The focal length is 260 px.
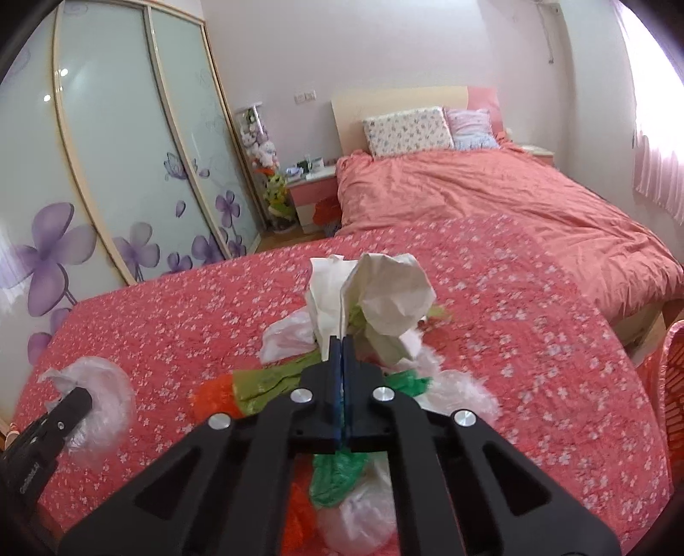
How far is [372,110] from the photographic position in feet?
5.88

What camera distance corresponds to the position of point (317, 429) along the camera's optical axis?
0.07 metres

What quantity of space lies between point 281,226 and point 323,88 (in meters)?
1.29

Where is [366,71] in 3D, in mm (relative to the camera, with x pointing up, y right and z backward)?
(1715, 210, -1660)

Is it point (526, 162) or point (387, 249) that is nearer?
point (387, 249)

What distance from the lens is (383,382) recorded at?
8.7 centimetres

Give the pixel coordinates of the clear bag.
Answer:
[102,397]

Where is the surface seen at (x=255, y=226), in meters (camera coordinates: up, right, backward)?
(0.488, -0.773, -2.271)

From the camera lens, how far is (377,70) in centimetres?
164.8

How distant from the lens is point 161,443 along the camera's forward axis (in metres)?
0.17

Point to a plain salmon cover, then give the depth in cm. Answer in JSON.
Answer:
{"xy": [492, 201], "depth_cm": 98.5}

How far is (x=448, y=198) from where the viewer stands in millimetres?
1057

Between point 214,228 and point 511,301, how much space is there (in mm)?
1746

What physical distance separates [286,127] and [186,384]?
7.402ft

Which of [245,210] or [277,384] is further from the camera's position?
[245,210]

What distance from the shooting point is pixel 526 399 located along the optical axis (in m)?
0.15

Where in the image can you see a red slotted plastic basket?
(673,385)

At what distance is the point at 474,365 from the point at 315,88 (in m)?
2.30

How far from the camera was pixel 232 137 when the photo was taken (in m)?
1.91

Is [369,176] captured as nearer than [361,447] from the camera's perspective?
No
